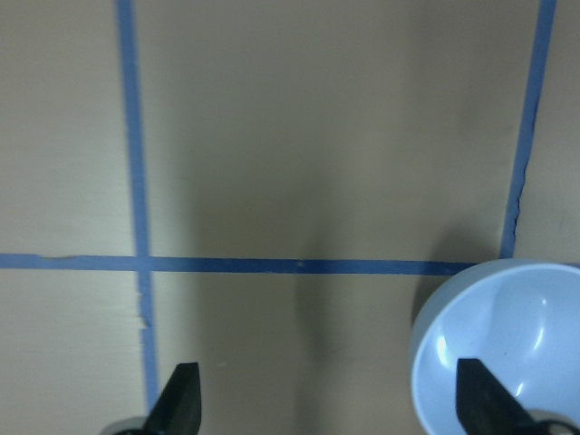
Input: How far does the camera sit from the spot at 306,224?
Output: I'd estimate 27.2 cm.
Input: How far does the camera sit from the spot at 392,279?
Output: I'd estimate 28.5 cm.
Input: How far does the camera sit from the spot at 265,188?
Output: I'd estimate 26.5 cm.
Input: How far does the camera sit from the spot at 558,152?
Output: I'd estimate 26.9 cm.
Input: How far does the camera sit from the spot at 370,108?
Output: I'd estimate 25.6 cm.
Input: How far does the camera sit from the spot at 207,140?
Output: I'd estimate 25.5 cm.
Input: Tell me how far it is between the spot at 392,279 and the spot at 265,188.
Output: It's about 10.7 cm.
Input: Depth to the spot at 97,56, please.
Output: I'd estimate 24.0 cm.
